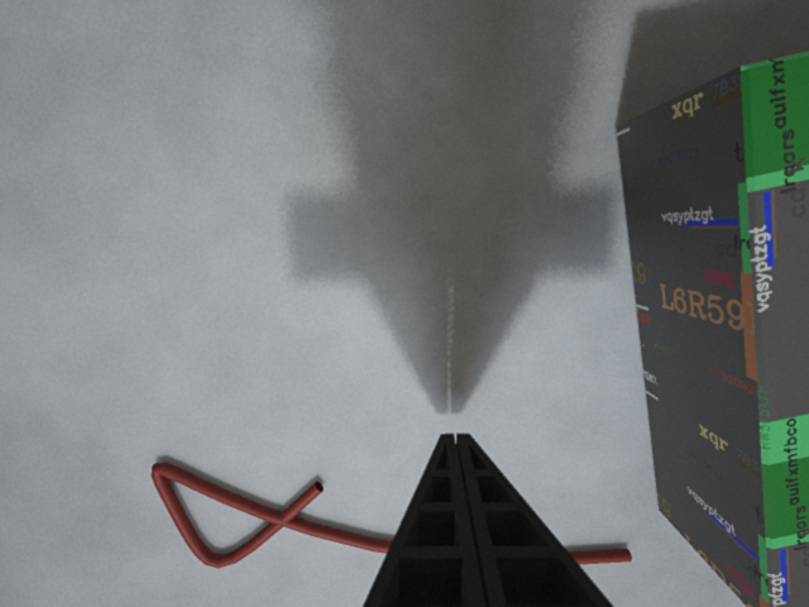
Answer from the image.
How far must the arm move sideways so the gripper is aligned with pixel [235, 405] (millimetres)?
67 millimetres to the left
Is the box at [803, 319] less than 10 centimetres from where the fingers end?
yes
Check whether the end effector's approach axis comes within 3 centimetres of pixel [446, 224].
no
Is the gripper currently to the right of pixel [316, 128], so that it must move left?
yes
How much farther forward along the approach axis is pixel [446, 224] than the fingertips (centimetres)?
~2 centimetres
